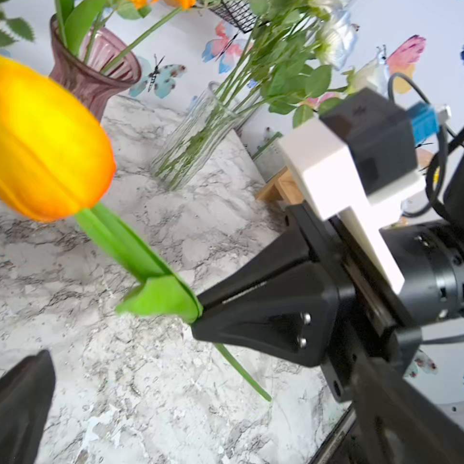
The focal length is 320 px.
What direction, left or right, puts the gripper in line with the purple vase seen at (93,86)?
left
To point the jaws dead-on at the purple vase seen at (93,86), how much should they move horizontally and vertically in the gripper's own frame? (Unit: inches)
4.2 left; 1.1 up
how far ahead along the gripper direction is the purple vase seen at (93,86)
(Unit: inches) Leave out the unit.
10.5
